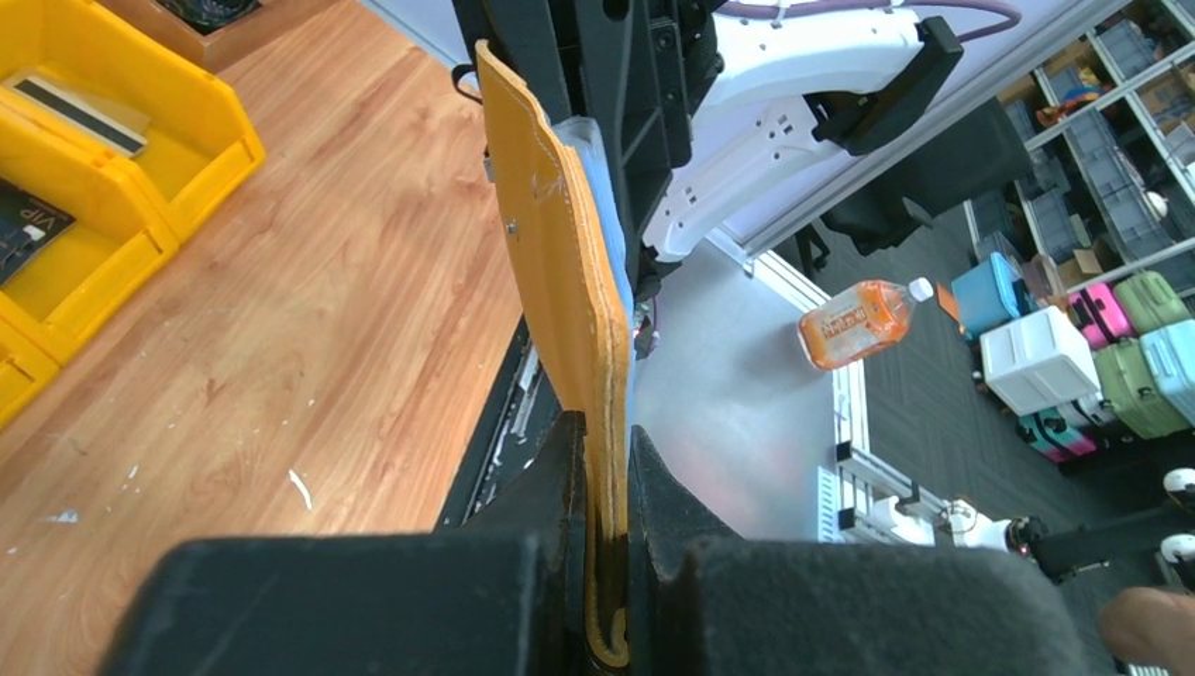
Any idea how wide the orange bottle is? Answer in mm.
about 102 millimetres
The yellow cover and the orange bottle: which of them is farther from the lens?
the orange bottle
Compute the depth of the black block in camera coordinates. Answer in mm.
about 425 millimetres
